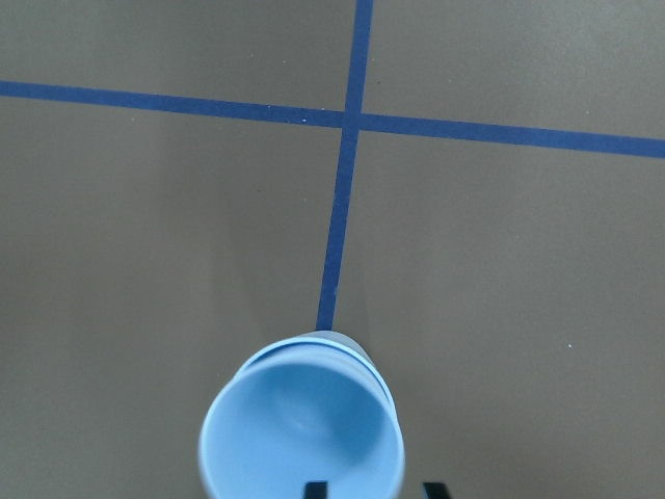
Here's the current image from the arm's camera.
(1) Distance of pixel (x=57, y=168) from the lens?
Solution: 0.316 m
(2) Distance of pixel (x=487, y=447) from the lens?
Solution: 0.277 m
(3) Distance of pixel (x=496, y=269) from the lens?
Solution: 0.275 m
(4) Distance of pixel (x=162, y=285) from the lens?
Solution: 0.306 m
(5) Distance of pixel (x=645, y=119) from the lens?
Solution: 0.261 m
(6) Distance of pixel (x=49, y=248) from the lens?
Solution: 0.318 m
